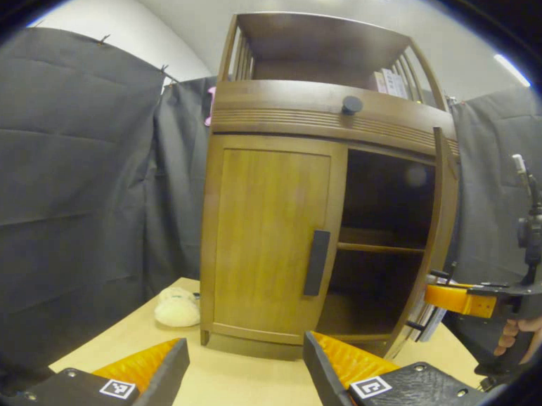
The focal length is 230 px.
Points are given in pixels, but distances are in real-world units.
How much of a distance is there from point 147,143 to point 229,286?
1.284 metres

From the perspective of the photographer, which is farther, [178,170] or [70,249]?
[178,170]

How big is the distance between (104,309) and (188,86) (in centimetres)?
180.5

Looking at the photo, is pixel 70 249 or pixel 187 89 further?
pixel 187 89

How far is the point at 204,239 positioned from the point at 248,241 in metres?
0.110

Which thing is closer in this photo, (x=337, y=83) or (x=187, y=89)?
(x=337, y=83)

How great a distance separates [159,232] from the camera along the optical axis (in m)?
1.289

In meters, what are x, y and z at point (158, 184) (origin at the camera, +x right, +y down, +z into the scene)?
(-0.721, -0.153, 1.324)

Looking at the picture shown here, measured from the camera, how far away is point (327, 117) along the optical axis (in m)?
0.485

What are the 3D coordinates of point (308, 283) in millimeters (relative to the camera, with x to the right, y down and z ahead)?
(89, 199, 466)

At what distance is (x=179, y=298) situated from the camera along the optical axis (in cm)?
69.0

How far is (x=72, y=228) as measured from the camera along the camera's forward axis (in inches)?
30.28

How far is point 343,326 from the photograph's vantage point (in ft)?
1.873

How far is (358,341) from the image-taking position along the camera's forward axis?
0.506 metres

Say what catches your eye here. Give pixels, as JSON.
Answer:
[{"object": "worktop", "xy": [240, 398]}]

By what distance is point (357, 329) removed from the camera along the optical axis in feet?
1.819

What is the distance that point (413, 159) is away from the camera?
0.474m

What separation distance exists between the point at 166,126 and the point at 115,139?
0.403 m
